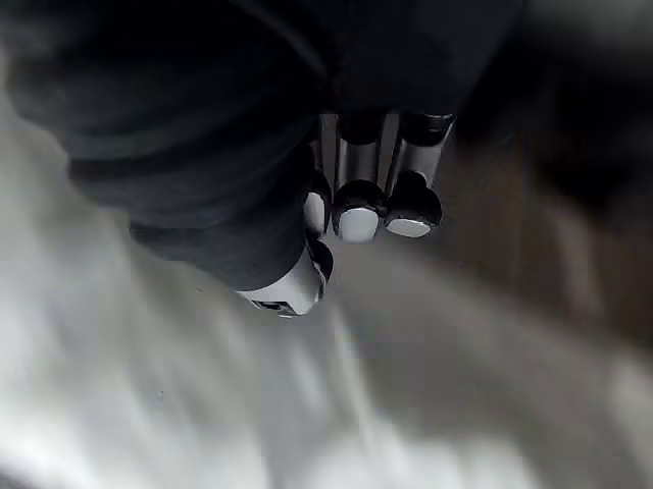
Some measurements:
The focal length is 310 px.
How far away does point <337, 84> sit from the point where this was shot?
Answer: Around 7.1 cm.
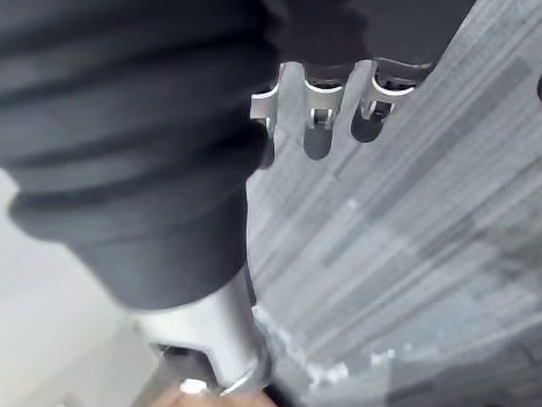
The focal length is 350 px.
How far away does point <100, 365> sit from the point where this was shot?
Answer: Around 105.4 cm.
